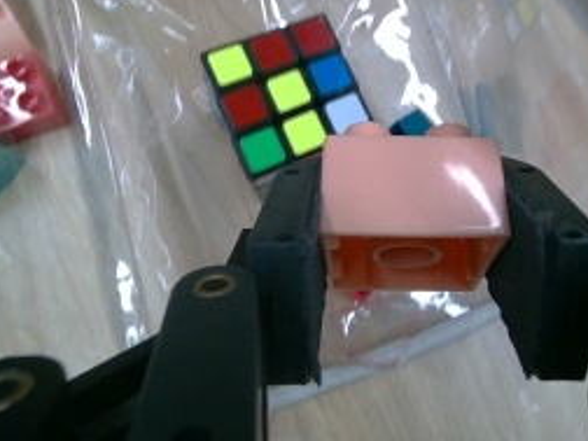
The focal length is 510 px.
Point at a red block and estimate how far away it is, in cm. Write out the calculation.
Position in the image: (19, 108)
Edge pixels: (0, 61), (26, 138)
Size in pixels = √((26 - 0)² + (138 - 61)²) = 81 px
Real size ≈ 3.5 cm
Depth = focal length · real size / size in pixels = 510 · 3.5 / 81 = 22.0 cm
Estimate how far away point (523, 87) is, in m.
0.294
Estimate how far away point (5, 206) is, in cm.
22.9
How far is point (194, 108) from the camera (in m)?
0.255
